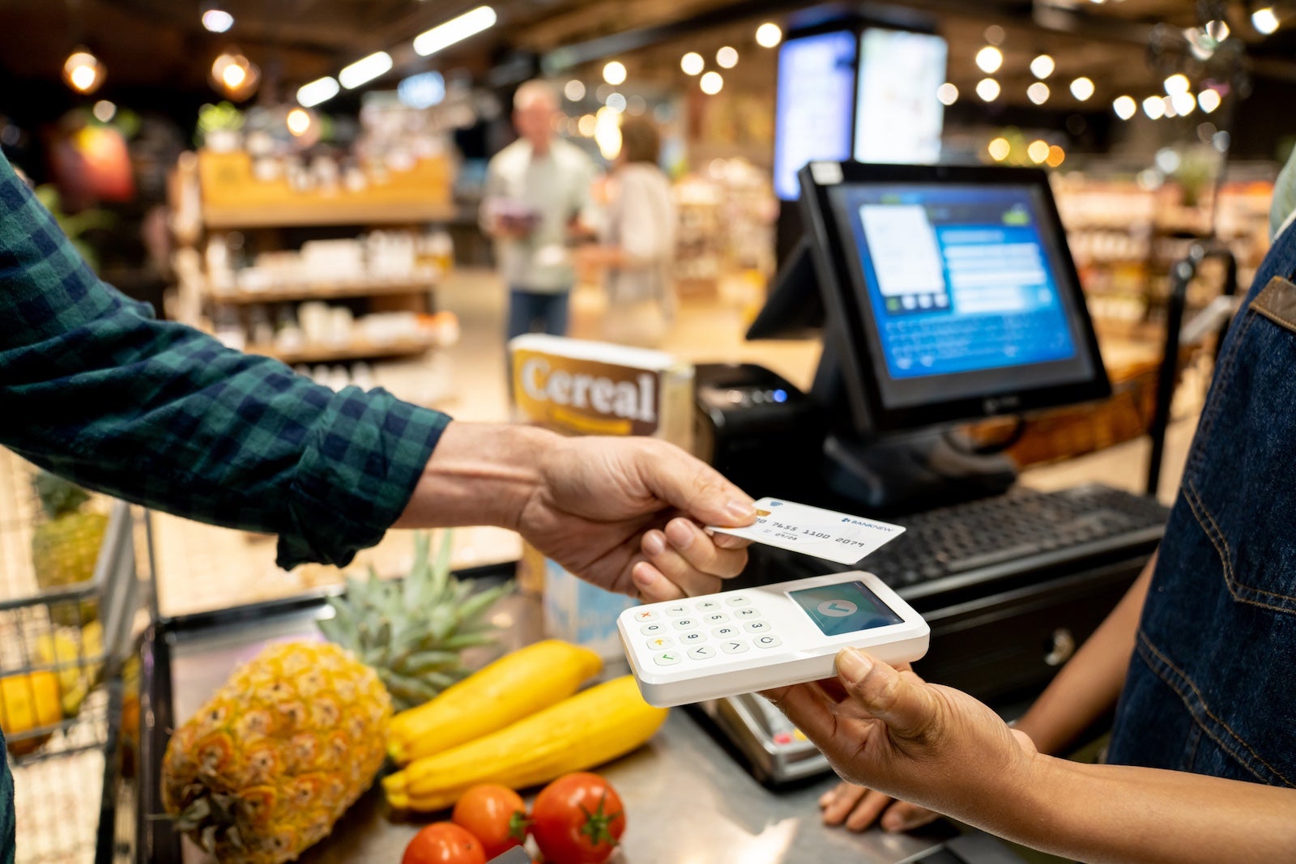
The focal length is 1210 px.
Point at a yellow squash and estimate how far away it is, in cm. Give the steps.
Pixel: (533, 747)
Opposite edges: (388, 797), (665, 708)
Apparent size = √((665 − 388)² + (797 − 708)²) = 291 px
Actual size ≈ 20.2 cm
Distance = focal length × actual size ÷ apparent size = 1210 × 20.2 ÷ 291 = 84.0 cm
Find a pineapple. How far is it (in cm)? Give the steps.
Pixel: (414, 624)
Opposite edges: (347, 648), (511, 589)
Apparent size = √((511 − 347)² + (648 − 589)²) = 174 px
Actual size ≈ 13.3 cm
Distance = focal length × actual size ÷ apparent size = 1210 × 13.3 ÷ 174 = 92.5 cm
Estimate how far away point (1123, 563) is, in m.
0.988
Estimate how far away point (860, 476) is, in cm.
102.8
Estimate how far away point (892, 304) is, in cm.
97.1
